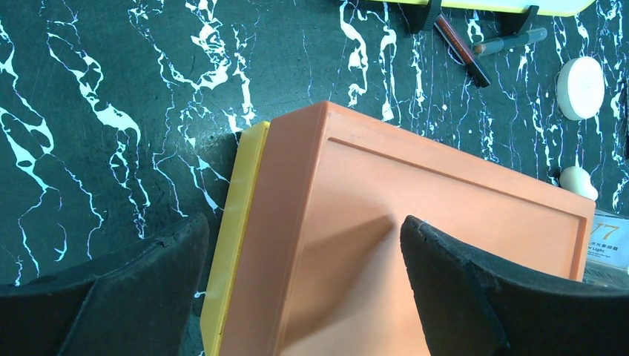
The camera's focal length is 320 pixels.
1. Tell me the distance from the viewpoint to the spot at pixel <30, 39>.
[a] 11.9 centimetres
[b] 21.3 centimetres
[b] 21.3 centimetres
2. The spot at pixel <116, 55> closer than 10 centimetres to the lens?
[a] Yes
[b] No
[b] No
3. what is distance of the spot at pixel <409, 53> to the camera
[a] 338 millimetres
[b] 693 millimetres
[a] 338 millimetres
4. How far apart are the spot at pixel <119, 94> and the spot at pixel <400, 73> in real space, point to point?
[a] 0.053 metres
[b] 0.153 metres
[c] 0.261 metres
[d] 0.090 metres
[c] 0.261 metres
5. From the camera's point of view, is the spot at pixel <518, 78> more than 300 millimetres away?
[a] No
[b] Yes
[b] Yes
